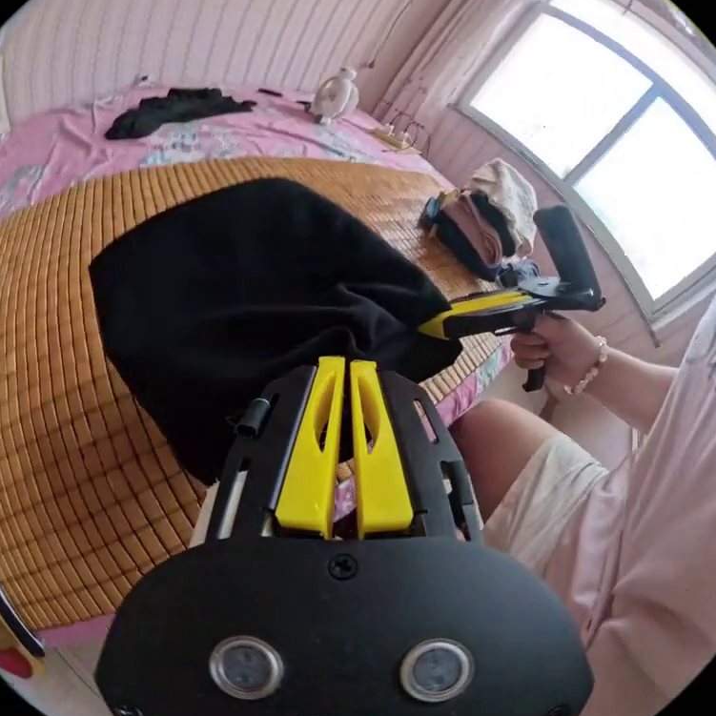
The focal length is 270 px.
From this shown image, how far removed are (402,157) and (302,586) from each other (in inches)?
66.20

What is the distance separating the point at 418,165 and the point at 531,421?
4.783ft

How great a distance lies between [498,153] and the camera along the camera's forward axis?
140.8 cm

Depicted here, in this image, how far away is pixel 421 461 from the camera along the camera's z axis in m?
0.075

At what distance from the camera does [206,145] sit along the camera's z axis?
2.036 ft

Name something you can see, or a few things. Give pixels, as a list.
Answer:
- black garment (173, 105)
- window (645, 137)
- black pants (245, 290)
- small white fan (337, 92)
- bamboo mat (16, 347)

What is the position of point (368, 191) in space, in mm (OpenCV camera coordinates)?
(40, -594, 846)

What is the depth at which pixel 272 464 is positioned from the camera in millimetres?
71

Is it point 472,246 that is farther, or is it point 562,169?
point 562,169

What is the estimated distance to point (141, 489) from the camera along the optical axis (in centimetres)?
25.1

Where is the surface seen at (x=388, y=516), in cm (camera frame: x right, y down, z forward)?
(0.8, 4.0, 6.1)

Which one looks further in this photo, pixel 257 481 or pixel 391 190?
pixel 391 190

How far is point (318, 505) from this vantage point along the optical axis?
6.2 cm

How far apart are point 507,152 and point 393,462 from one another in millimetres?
2228

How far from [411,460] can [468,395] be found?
0.591m

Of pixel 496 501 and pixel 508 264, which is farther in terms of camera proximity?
pixel 508 264

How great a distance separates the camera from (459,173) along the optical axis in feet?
5.216

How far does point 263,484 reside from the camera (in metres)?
0.066
